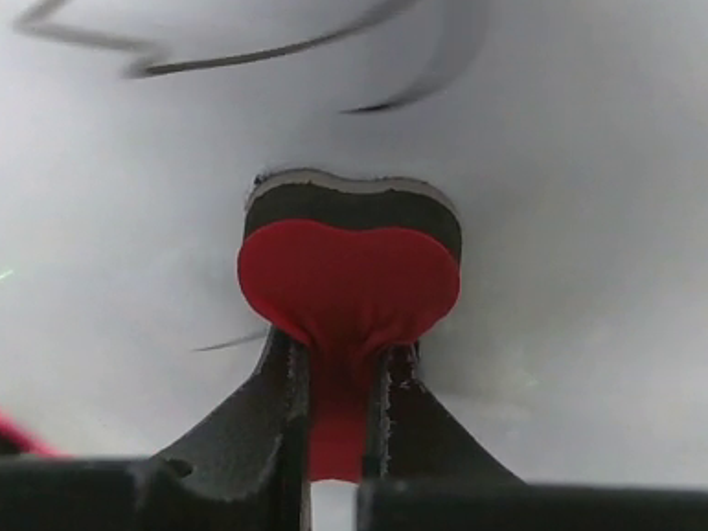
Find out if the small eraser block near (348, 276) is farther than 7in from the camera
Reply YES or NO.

NO.

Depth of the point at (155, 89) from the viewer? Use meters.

0.126m.

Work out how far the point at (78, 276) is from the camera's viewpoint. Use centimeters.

16.6cm.

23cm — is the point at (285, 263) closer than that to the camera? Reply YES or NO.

YES.

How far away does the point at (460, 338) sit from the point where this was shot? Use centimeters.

15.3cm.

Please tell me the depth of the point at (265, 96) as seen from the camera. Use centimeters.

12.3cm.

